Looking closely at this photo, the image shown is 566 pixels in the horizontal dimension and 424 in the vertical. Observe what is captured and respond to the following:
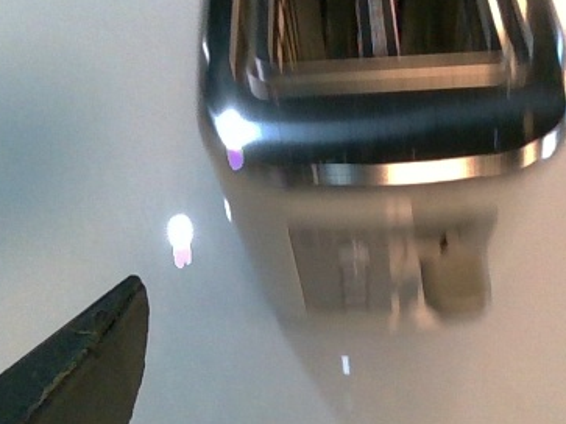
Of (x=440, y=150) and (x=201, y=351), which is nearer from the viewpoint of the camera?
(x=440, y=150)

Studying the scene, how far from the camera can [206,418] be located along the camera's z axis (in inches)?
14.64

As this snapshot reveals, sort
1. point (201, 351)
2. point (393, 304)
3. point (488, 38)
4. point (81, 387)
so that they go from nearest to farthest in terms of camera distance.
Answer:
1. point (81, 387)
2. point (488, 38)
3. point (393, 304)
4. point (201, 351)

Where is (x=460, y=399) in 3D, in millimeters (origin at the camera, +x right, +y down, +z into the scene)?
(104, 109, 361)

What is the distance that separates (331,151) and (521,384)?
0.724ft

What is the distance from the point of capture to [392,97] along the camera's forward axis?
233 mm

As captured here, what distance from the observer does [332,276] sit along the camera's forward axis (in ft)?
0.999

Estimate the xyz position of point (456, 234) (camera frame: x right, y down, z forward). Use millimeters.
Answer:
(73, 10, 257)

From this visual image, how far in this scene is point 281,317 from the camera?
395 mm

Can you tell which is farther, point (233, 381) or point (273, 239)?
point (233, 381)

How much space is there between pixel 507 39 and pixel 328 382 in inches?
8.85

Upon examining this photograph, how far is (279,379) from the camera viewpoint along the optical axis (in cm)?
37.8

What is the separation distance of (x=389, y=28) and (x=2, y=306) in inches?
12.28

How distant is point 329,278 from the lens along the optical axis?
307mm

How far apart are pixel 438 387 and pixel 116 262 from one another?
0.223 meters

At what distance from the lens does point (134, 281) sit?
103 mm

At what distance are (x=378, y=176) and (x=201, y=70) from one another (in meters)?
0.086

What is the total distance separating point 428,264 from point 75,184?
0.285 metres

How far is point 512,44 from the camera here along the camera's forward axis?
0.794 ft

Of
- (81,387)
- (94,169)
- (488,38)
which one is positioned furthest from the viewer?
(94,169)

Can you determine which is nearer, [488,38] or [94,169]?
[488,38]

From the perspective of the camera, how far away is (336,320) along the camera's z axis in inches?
15.04

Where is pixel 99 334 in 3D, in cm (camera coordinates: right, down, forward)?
(-2.4, 1.6, 8.7)
